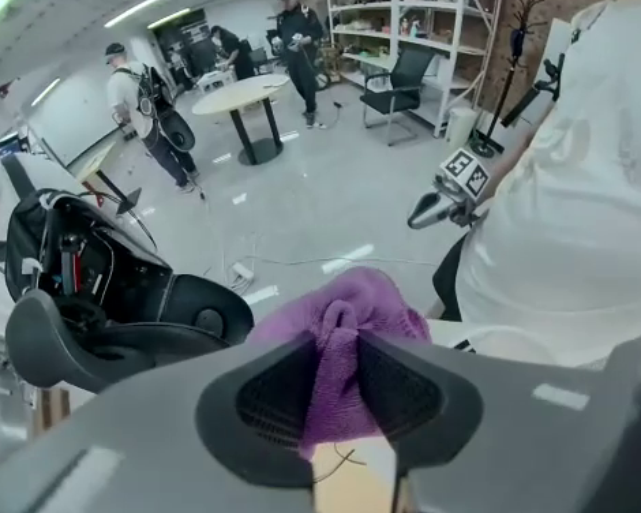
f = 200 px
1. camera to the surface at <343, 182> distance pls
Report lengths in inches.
70.5 inches
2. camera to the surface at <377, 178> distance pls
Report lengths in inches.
69.5 inches
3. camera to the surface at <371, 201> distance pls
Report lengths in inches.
64.3 inches
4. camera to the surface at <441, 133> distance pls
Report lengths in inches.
79.8 inches
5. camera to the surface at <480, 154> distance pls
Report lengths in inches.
69.8 inches
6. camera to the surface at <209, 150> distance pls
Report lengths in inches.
95.8 inches
